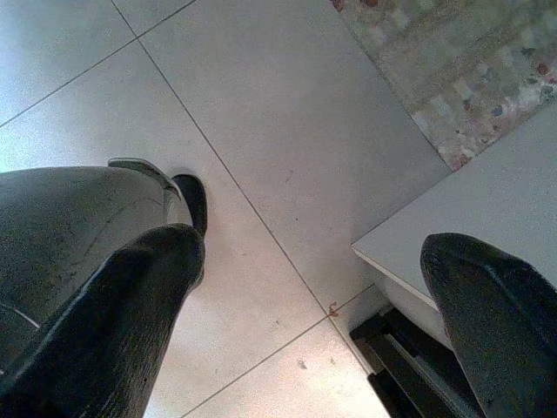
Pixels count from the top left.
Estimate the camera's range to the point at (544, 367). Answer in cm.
About 6.0 centimetres
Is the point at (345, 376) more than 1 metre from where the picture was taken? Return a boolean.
False
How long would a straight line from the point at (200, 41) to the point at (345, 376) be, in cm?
About 65.7 centimetres
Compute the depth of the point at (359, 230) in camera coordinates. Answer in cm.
About 63.5 centimetres
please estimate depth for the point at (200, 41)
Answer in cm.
About 57.4 centimetres
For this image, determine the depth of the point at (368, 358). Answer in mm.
About 619 millimetres
